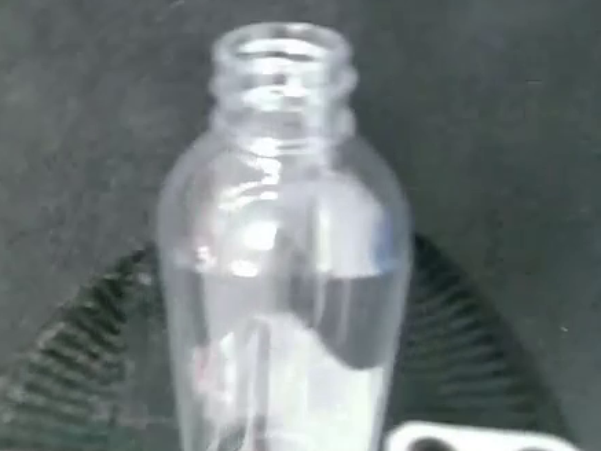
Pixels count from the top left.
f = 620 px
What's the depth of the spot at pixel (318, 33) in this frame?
About 0.126 meters from the camera.

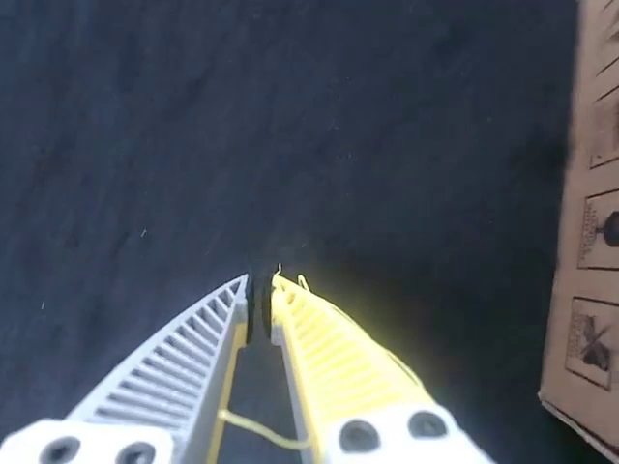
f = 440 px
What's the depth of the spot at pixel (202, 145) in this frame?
About 0.167 meters from the camera.

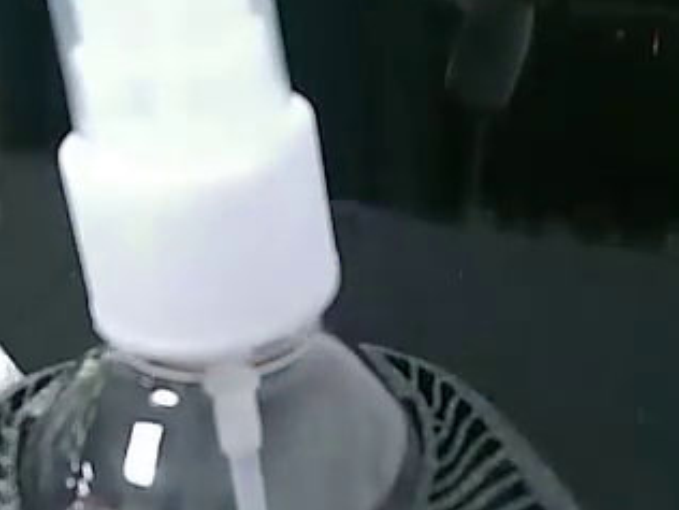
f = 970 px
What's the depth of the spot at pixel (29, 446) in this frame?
About 0.106 meters from the camera.

